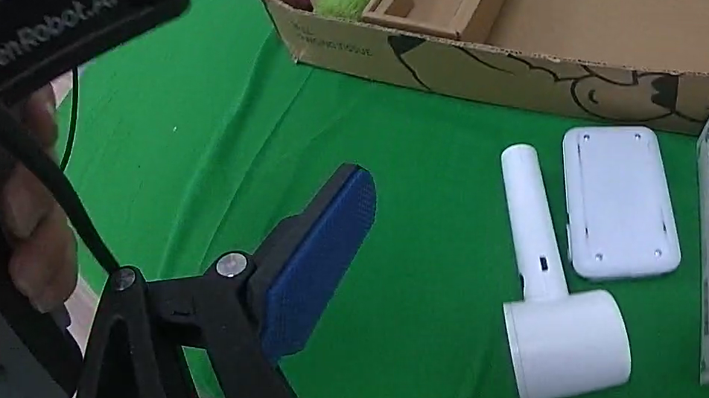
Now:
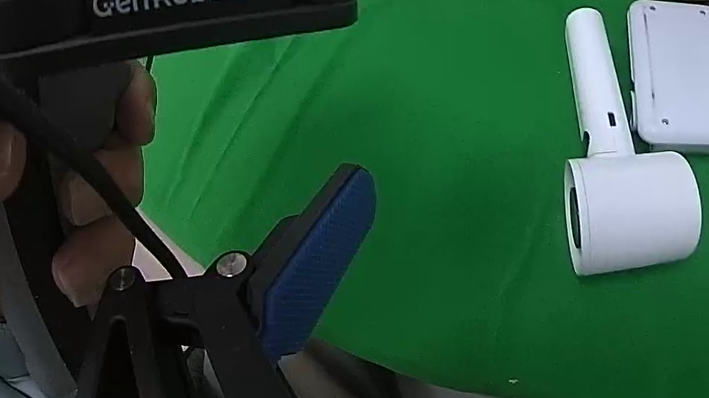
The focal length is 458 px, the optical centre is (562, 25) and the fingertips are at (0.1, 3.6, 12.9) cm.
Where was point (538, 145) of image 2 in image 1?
[480, 281]
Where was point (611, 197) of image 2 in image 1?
[544, 338]
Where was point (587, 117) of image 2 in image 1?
[521, 259]
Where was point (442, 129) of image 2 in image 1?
[390, 266]
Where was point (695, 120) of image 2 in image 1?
[628, 252]
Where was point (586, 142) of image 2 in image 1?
[522, 283]
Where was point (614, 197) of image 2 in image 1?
[547, 338]
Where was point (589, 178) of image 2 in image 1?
[522, 324]
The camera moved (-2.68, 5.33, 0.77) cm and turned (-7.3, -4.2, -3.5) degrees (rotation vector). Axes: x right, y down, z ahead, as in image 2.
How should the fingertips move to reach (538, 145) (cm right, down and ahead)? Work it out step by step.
In image 1: (480, 281)
Lens distortion: too large to triangulate
Estimated depth ≈ 27.1 cm
Right of the camera ≈ -1.4 cm
Down from the camera ≈ 7.3 cm
Offset = (right, down, depth) - fingertips = (-1.4, 7.3, 27.1) - (0.1, 3.6, 12.9) = (-1.5, 3.7, 14.2) cm
Would the fingertips close on that exact spot? no
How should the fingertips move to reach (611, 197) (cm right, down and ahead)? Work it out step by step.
In image 1: (544, 338)
Lens distortion: too large to triangulate
Estimated depth ≈ 20.0 cm
Right of the camera ≈ 2.2 cm
Down from the camera ≈ 8.0 cm
Offset = (right, down, depth) - fingertips = (2.2, 8.0, 20.0) - (0.1, 3.6, 12.9) = (2.1, 4.4, 7.1) cm
Would the fingertips close on that exact spot? no
